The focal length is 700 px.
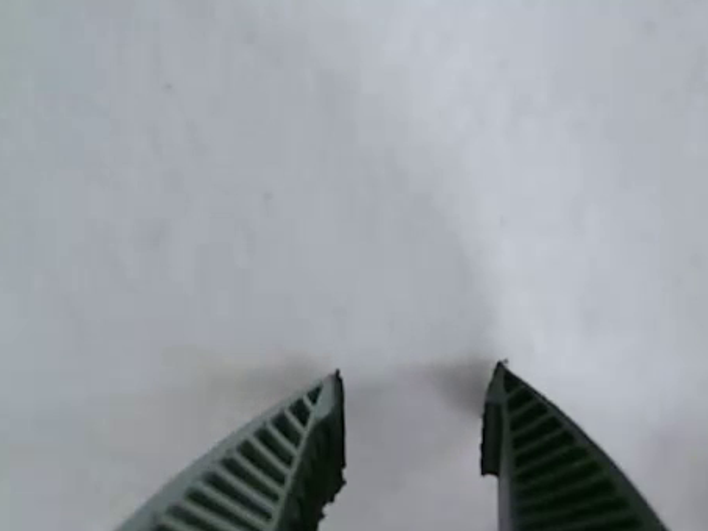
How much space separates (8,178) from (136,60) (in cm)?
3.1

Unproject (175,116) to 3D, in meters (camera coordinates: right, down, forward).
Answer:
(-0.030, -0.026, 0.123)

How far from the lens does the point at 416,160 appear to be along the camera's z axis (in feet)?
0.403

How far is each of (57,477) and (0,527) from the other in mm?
16

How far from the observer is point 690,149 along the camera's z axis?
121 millimetres

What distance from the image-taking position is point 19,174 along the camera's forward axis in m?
0.125

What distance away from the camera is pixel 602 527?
85 millimetres

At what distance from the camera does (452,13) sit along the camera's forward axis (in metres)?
0.119

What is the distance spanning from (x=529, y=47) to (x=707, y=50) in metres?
0.031

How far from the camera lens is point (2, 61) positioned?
0.122 metres

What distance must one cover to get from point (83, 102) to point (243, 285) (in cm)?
4.1

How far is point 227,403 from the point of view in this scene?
0.430 ft

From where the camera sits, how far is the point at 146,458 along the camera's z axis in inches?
5.26

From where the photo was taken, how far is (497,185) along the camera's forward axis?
123 millimetres

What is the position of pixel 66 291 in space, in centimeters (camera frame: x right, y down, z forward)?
(-5.1, 0.5, 12.9)

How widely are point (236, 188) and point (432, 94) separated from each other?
0.123ft

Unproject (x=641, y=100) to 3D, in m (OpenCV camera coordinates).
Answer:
(0.050, -0.028, 0.120)

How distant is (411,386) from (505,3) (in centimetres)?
6.9
